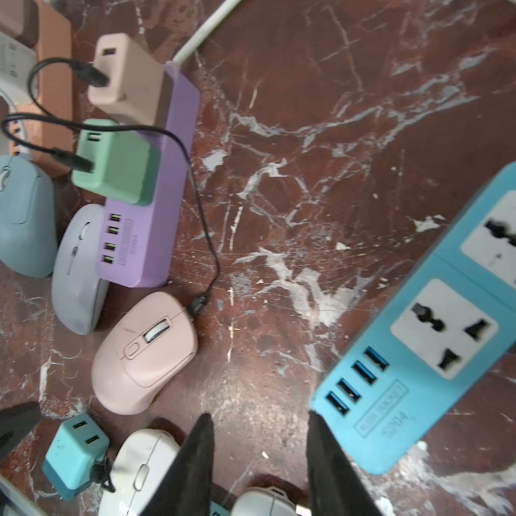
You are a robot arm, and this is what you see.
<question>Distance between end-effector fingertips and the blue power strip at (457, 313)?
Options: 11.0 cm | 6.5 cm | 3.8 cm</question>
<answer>11.0 cm</answer>
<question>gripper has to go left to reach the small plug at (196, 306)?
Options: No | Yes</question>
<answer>Yes</answer>
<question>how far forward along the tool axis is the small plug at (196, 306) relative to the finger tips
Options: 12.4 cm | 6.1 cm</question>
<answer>12.4 cm</answer>
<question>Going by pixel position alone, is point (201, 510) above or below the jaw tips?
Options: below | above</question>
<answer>below</answer>
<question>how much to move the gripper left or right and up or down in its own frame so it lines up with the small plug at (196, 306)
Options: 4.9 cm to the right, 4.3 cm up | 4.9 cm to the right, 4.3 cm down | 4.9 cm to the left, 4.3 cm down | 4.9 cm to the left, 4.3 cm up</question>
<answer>4.9 cm to the left, 4.3 cm down</answer>
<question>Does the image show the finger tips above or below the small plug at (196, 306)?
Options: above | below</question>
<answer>below</answer>
